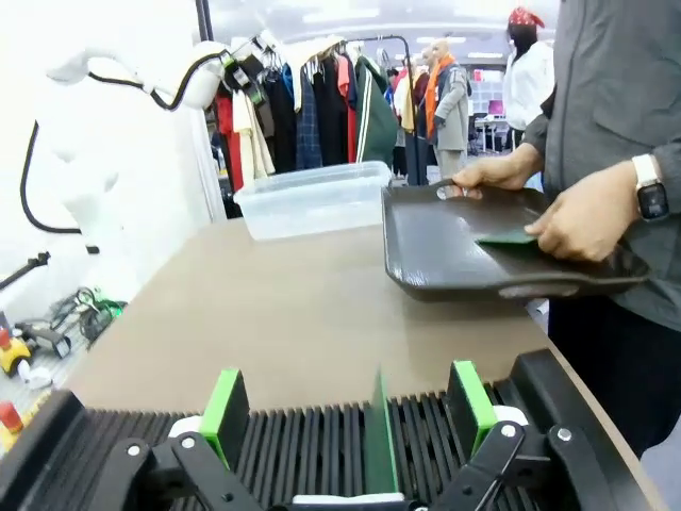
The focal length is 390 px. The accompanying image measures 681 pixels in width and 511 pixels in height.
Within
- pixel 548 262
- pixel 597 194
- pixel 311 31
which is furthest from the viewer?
pixel 311 31

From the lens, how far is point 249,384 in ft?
1.212

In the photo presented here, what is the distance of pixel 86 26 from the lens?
2.176 ft

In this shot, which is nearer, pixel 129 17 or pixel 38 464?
pixel 38 464

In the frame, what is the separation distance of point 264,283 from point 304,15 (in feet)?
17.127

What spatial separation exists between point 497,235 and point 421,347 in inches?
7.87

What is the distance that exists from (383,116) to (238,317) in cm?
151.9

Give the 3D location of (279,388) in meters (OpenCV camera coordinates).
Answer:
(-0.061, 0.120, 0.361)

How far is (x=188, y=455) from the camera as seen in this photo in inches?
3.78

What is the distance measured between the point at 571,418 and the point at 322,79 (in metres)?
1.892

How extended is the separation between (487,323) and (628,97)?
30.6 cm

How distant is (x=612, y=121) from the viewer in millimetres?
337

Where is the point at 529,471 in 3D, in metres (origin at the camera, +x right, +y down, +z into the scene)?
(0.056, 0.061, 0.093)

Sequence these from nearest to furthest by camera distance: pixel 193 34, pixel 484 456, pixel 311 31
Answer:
pixel 484 456 < pixel 193 34 < pixel 311 31

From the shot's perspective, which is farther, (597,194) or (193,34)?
(193,34)

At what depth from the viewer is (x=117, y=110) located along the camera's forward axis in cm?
168.1

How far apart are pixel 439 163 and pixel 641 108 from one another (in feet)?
9.858

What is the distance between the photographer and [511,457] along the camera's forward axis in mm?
91

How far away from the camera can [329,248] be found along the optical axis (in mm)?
697

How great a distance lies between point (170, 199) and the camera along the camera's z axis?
1.872 metres

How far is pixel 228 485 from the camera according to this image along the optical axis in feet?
0.281

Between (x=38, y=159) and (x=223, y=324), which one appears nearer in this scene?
(x=223, y=324)

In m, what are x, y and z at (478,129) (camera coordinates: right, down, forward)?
(2.714, -2.712, 6.965)
